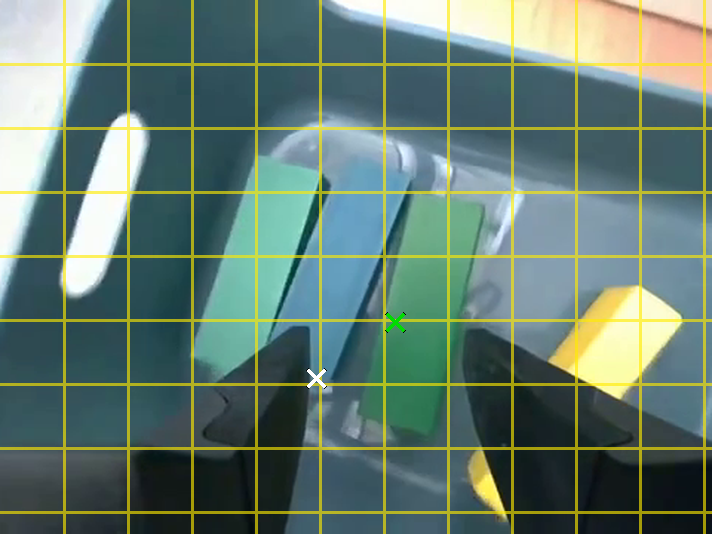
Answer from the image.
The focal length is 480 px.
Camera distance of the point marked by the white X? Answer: 0.159 m.
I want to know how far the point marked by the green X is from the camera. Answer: 0.152 m.
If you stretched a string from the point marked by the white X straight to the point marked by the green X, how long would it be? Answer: 0.033 m.
